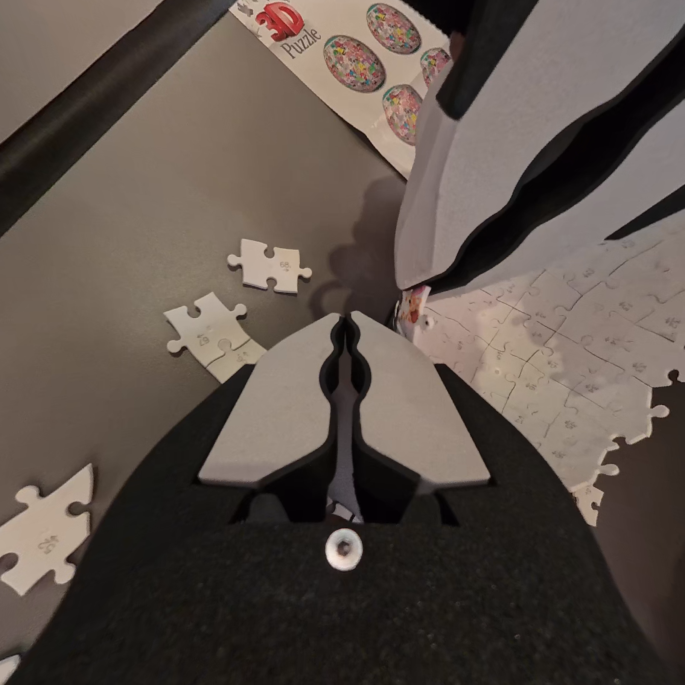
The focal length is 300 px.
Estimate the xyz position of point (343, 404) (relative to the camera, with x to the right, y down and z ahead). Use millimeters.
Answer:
(1, 33, 164)

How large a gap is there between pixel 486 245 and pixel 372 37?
23.1 cm

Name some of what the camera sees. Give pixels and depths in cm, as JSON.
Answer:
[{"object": "printed leaflet", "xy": [355, 55], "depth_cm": 20.9}, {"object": "table", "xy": [138, 421], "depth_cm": 13.1}]

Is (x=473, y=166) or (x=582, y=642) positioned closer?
(x=582, y=642)

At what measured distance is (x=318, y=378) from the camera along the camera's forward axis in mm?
90

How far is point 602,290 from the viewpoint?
0.155 meters

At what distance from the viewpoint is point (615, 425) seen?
0.466 feet

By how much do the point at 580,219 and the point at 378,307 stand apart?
112 millimetres

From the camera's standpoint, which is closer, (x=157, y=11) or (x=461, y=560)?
(x=461, y=560)

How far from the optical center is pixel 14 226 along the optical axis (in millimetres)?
126

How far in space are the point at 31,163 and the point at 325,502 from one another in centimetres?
20.0

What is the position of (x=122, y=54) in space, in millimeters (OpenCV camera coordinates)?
(-110, -145, 152)

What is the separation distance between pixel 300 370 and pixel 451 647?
6.8cm

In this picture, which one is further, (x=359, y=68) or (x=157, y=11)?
(x=359, y=68)

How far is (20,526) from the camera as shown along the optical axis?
0.365 feet

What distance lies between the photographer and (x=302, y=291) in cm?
16.7

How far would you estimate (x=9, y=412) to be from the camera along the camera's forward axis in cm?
11.7

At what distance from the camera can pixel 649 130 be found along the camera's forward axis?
0.063 meters
